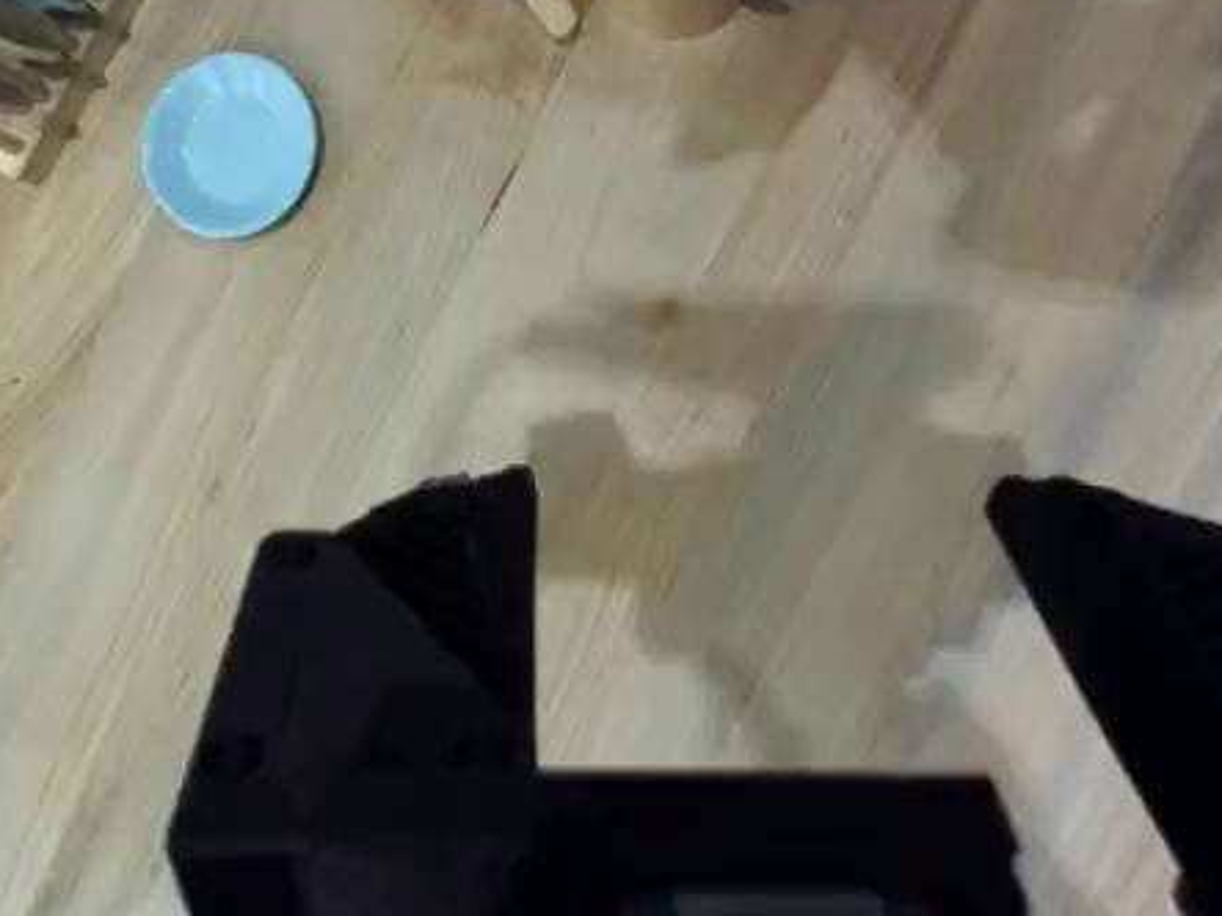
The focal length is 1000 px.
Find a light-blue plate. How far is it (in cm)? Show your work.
Pixel: (230, 131)
Edge pixels: (230, 53), (230, 235)
Apparent span = 235 - 53 = 182 px
Physical span ~ 7.7 cm
Depth = focal length * physical span / apparent span = 1000 * 7.7 / 182 = 42.3 cm
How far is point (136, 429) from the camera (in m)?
0.440
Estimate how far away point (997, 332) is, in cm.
38.3
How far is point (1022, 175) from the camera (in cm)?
38.3
